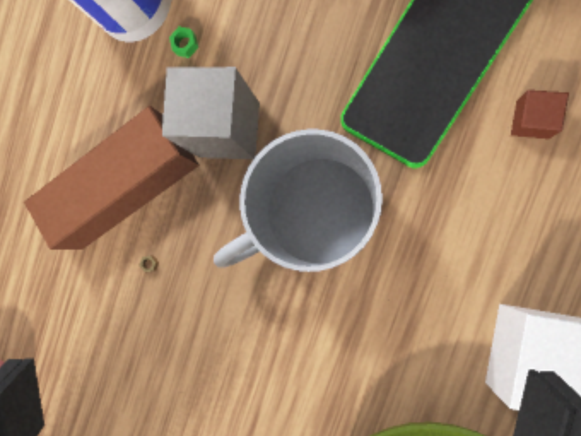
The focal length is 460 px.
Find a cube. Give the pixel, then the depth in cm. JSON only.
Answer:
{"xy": [564, 353], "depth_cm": 26.7}

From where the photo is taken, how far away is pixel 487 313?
0.329m

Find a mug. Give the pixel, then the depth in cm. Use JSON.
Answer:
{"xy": [306, 202], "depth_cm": 35.0}

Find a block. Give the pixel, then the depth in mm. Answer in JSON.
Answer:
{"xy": [211, 111], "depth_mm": 297}

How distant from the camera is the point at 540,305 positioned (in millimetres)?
324

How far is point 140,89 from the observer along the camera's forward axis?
383 mm

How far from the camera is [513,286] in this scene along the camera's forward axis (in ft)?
1.075

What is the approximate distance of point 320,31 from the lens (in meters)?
0.363

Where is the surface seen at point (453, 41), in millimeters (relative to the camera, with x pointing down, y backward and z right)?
(-121, -339, 112)

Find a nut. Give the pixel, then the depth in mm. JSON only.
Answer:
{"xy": [144, 264], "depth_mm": 367}

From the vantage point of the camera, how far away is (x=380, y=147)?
1.122 ft

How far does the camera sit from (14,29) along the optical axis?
406mm

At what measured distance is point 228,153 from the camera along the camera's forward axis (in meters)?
0.344

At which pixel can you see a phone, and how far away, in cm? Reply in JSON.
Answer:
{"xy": [438, 53], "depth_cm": 34.0}

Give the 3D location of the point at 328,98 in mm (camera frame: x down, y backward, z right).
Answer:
(-89, -358, 27)
